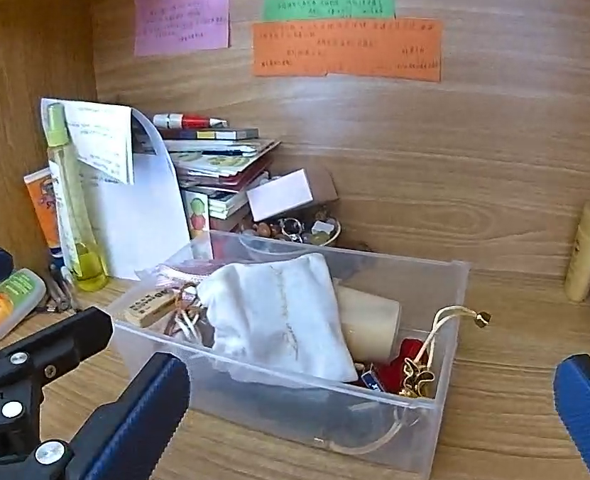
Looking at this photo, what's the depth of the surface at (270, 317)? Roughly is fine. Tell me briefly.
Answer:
I'd say 12 inches.
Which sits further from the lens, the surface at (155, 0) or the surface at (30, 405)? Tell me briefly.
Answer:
The surface at (155, 0).
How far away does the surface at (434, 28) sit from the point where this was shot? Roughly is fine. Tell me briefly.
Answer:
It's roughly 15 inches from the lens.
